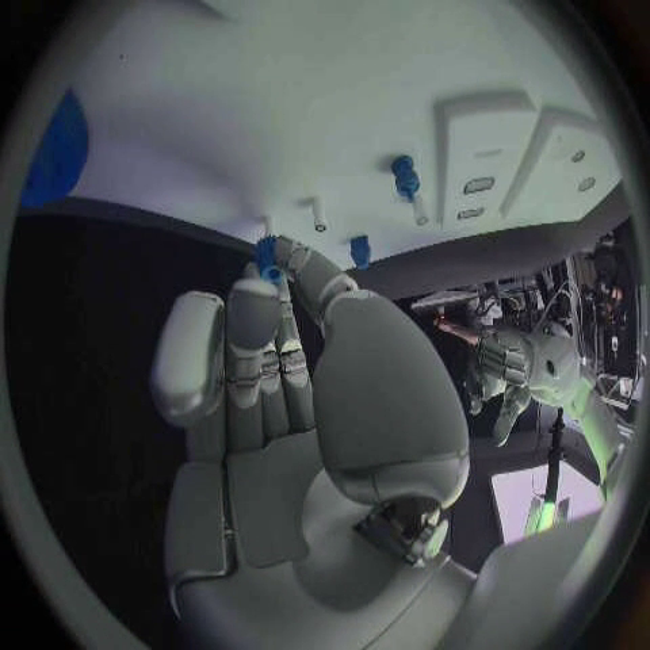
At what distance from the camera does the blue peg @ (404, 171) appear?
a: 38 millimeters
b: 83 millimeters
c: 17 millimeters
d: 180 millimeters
b
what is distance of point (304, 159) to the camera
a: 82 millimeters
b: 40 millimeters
a
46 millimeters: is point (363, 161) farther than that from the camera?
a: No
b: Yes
b
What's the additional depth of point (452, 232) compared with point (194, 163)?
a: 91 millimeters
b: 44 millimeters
a
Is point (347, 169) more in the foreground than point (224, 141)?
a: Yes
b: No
b
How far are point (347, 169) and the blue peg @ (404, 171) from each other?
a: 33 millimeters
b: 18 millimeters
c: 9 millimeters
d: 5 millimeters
a
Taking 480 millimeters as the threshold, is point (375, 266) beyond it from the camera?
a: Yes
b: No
b
